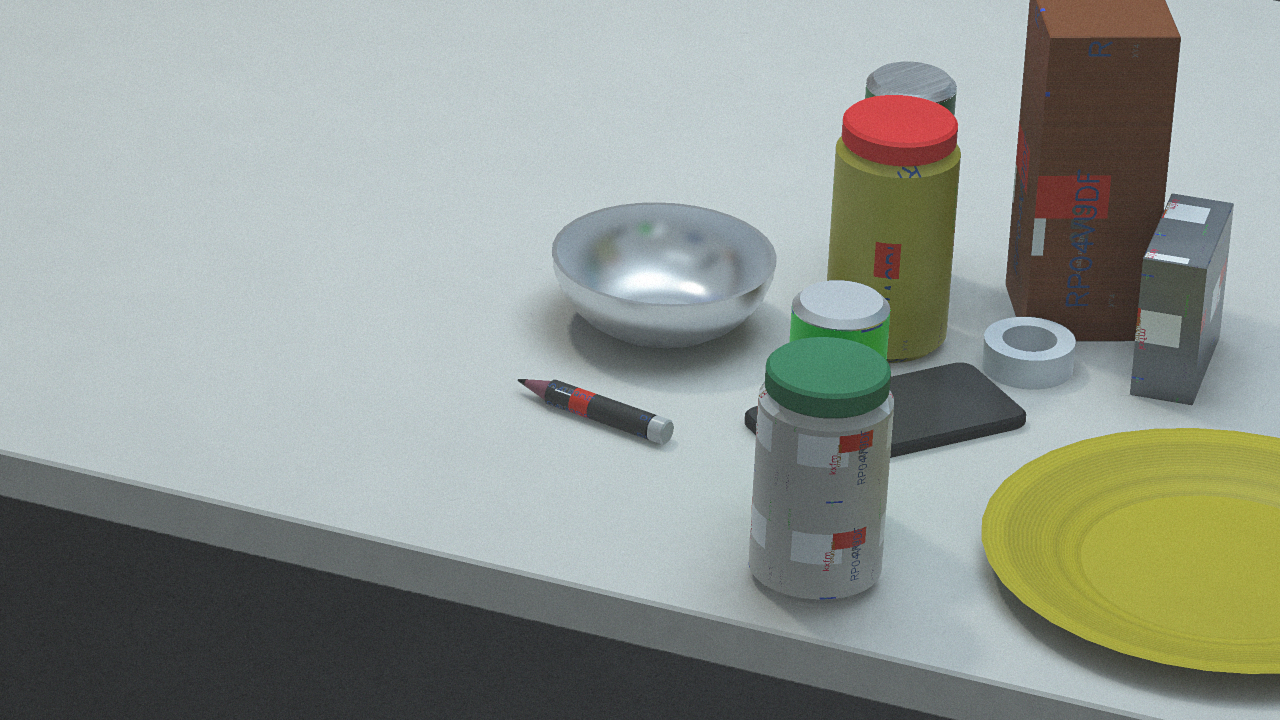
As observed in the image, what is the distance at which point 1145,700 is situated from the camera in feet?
9.261

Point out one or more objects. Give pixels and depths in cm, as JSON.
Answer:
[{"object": "bowl", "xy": [663, 272], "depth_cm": 319.8}, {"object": "box", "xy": [1091, 161], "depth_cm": 311.0}]

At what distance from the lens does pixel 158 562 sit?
4094mm

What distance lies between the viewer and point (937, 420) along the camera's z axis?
306.0cm

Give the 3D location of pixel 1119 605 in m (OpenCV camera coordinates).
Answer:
(0.257, 0.132, 2.898)

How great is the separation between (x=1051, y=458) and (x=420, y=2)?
0.708 metres

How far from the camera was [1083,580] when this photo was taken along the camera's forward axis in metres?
2.917

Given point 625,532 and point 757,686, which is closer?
point 625,532

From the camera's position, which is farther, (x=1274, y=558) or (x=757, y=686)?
(x=757, y=686)

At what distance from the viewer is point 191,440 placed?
3.020 metres

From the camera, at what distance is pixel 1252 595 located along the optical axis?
2913 mm

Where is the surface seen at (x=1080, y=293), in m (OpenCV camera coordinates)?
(0.257, -0.039, 3.151)

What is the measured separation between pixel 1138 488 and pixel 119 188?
0.680 m

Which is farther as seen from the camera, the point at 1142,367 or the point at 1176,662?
the point at 1142,367

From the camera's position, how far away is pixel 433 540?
115.56 inches

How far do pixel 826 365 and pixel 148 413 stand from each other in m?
0.420

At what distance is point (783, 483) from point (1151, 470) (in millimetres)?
261

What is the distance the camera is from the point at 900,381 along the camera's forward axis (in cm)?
309.8
